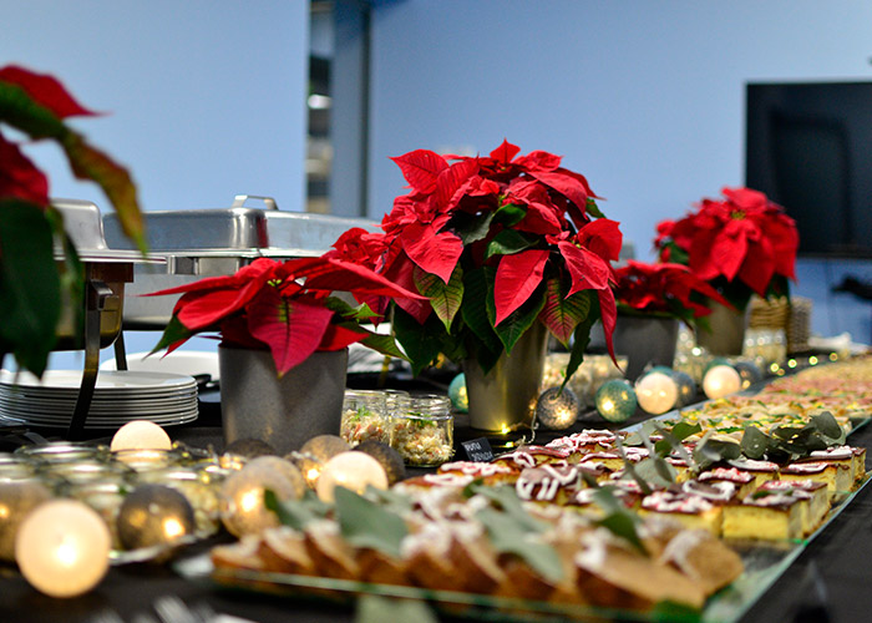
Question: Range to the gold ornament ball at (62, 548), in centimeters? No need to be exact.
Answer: The camera is 108 centimeters from the gold ornament ball at (62, 548).

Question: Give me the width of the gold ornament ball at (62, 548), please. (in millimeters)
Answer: Approximately 71 millimeters.

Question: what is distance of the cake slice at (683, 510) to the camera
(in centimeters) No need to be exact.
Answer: I'd estimate 123 centimeters.

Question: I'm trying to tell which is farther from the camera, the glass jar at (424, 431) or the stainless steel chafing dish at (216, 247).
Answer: I think the stainless steel chafing dish.

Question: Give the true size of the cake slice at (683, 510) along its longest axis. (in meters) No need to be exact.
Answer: Around 0.07 meters, longest side.

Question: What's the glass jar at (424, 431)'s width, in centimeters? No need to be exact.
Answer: About 7 centimeters.

